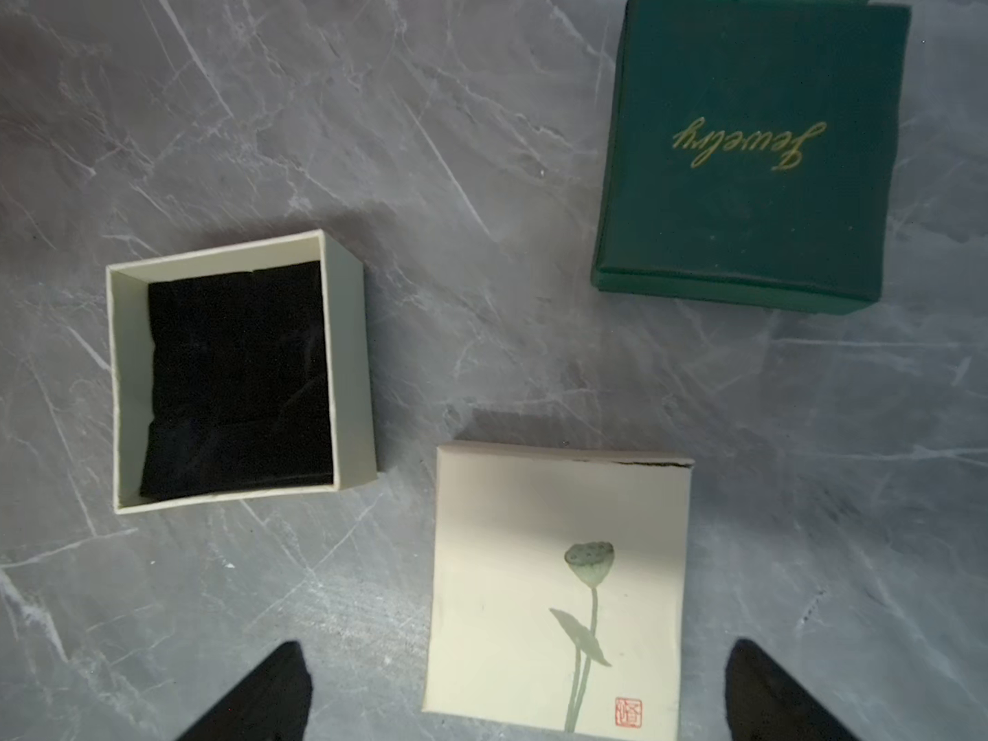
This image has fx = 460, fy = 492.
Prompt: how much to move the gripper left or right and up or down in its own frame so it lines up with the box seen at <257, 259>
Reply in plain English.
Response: In the tool frame, pointing the fingers straight at the box seen at <257, 259> calls for a shift of 0.097 m to the left and 0.056 m up.

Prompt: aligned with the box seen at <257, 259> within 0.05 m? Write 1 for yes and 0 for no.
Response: 0

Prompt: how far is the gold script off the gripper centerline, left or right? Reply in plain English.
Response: The left/right displacement of the gold script relative to the tool tip is 0.066 m to the right.

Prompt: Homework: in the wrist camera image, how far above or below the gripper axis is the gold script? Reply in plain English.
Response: Viewed through the wrist-mounted camera, the gold script is displaced vertically from the gripper's boresight by 0.091 m up.

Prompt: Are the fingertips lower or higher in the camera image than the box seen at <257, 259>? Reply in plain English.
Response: In the camera image, the fingertips appear lower than the box seen at <257, 259>.

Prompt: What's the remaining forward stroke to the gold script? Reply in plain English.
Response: Along the gripper's pointing direction, the gold script lies ahead of the fingertips by 0.099 m.

